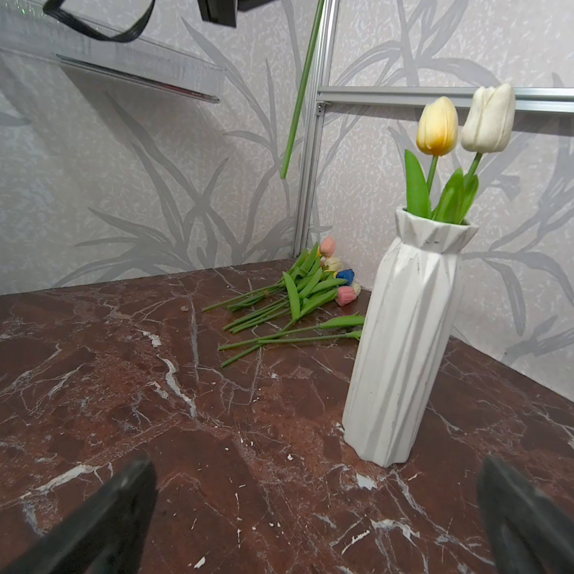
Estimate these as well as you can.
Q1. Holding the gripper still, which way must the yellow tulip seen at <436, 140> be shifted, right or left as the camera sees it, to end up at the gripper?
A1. left

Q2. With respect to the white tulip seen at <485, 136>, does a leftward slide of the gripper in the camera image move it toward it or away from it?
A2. away from it

